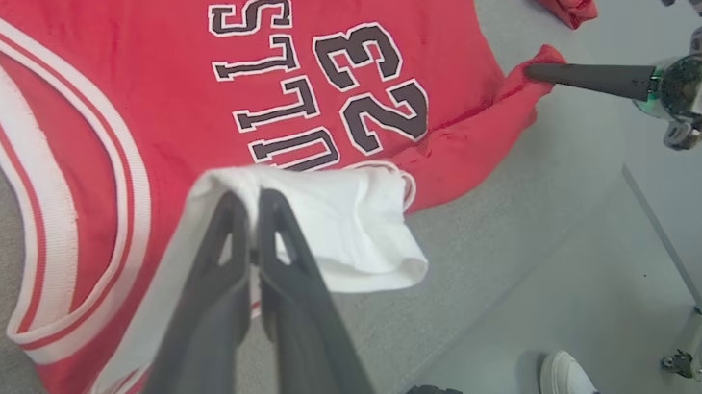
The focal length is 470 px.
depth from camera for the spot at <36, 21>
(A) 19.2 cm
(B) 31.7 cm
(A) 19.2 cm
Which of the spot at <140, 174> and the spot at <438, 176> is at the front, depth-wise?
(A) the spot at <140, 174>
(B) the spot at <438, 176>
(A) the spot at <140, 174>
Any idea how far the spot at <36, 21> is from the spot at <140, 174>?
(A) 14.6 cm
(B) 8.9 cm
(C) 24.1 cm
(B) 8.9 cm
